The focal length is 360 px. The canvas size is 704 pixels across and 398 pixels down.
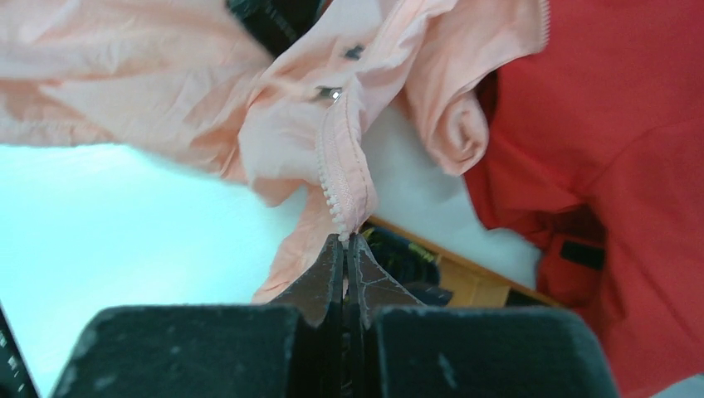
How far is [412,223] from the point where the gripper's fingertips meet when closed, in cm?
23.9

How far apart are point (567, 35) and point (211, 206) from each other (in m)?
0.335

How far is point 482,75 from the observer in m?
0.255

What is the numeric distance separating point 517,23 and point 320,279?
264 mm

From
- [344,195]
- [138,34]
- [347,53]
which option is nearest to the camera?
[344,195]

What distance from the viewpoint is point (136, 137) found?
0.290 meters

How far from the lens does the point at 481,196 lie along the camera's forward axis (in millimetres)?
380

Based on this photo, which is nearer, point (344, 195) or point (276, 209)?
point (344, 195)

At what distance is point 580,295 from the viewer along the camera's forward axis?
0.356 metres

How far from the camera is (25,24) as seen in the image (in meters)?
0.279

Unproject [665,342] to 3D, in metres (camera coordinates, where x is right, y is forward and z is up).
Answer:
(0.228, 0.258, -0.104)

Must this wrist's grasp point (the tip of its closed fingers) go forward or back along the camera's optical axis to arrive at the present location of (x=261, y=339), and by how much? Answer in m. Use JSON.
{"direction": "back", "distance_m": 0.117}

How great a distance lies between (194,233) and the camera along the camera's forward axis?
1.031 ft

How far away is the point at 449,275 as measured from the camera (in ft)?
1.158

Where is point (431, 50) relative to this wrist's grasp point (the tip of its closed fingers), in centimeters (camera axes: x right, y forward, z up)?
(6.0, 10.7, 12.4)

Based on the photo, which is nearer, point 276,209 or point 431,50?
point 431,50

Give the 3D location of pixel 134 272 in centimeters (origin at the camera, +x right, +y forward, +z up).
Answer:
(-18.0, 29.7, -6.0)

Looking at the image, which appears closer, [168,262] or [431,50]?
[431,50]

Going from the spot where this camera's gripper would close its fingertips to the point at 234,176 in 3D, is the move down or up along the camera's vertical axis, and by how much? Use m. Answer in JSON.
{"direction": "up", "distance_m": 0.038}

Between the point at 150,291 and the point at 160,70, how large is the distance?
18.4cm

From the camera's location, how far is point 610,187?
0.268 m

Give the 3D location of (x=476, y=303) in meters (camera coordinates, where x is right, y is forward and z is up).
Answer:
(0.122, 0.347, -0.101)

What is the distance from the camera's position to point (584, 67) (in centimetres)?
28.2

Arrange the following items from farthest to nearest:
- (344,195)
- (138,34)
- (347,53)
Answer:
(138,34) > (347,53) > (344,195)

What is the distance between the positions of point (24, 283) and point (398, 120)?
35.4cm

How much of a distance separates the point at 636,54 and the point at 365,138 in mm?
232

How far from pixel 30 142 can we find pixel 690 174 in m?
0.499
